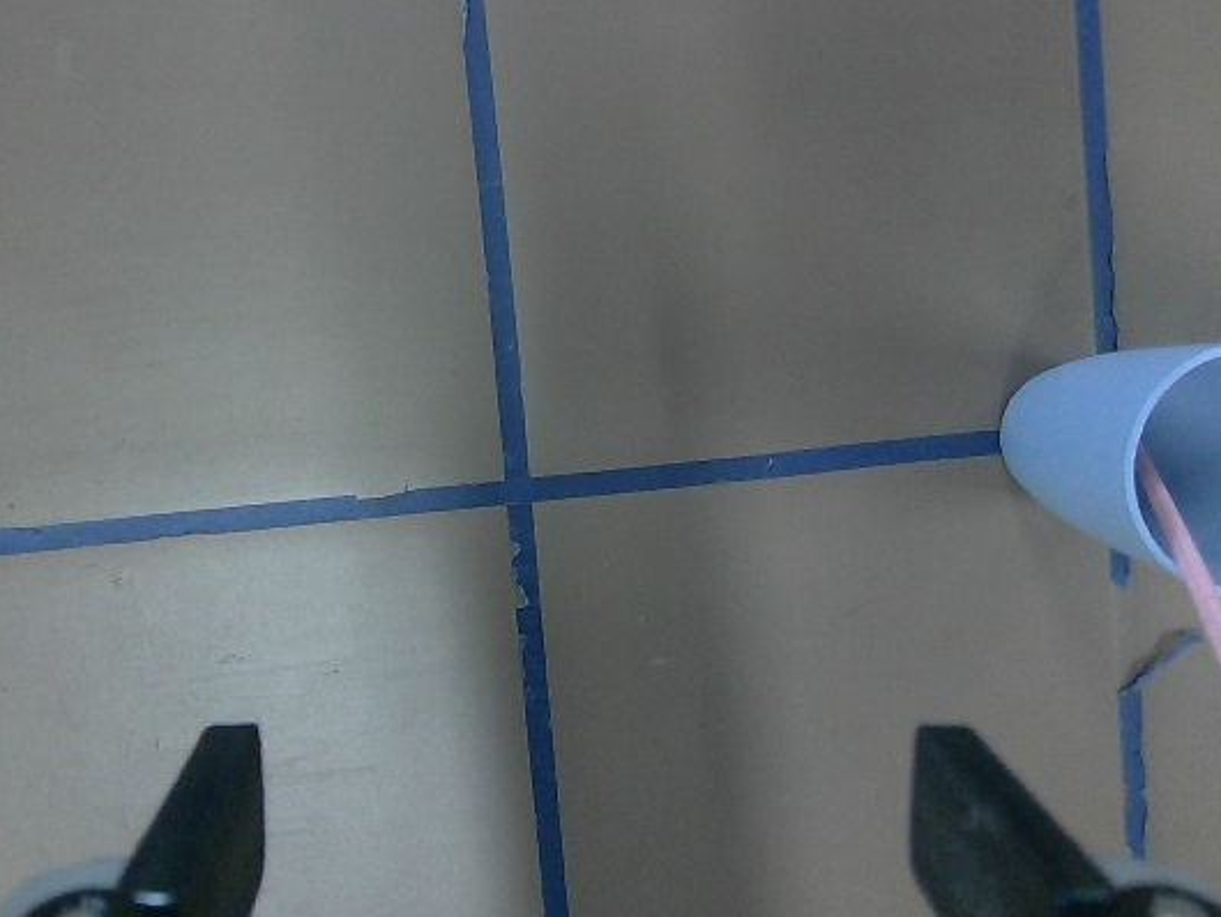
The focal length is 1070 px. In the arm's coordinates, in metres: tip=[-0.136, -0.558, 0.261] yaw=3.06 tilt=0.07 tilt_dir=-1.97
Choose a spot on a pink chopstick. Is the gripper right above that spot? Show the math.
Pink chopstick: pixel (1169, 512)
Going straight down, the gripper lands at: (514, 488)
Gap right in the picture ≈ 0.223 m
Gap up in the picture ≈ -0.002 m
Picture right, in the arm's axes = (cos(yaw), sin(yaw)) = (cos(3.06), sin(3.06)) = (-0.997, 0.082)
Picture up, in the arm's axes = (-sin(yaw), cos(yaw)) = (-0.082, -0.997)
Move = gap right · picture right + gap up · picture up = 0.223 · (-0.997, 0.082) + (-0.002) · (-0.082, -0.997) = (-0.222, 0.020) m
Target = tip + move = (-0.136, -0.558) + (-0.222, 0.020) = (-0.358, -0.538) m
Distance to move = √((-0.222)² + 0.020²) = 0.223 m
Lined up (within 0.02 m)? 0.223 ≥ 0.02, so no
